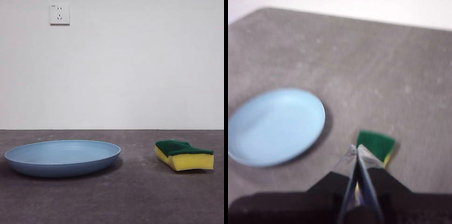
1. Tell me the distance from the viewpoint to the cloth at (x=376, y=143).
Roughly 0.37 m.
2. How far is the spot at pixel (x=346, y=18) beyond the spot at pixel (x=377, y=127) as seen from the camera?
0.38 m farther.
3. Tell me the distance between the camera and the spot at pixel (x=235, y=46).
0.74 m or so.
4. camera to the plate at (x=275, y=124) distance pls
Estimated at 0.47 m.
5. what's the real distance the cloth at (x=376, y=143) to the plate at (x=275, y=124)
My estimate is 0.23 m.
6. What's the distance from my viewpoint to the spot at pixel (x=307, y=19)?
0.84 m from the camera.
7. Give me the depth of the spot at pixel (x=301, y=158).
That's 0.40 m.
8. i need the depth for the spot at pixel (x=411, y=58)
Roughly 0.58 m from the viewpoint.
